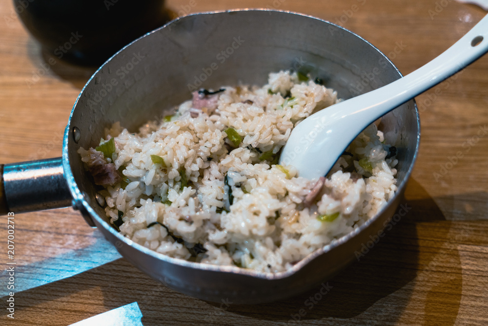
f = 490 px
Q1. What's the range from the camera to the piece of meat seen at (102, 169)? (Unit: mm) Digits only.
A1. 230

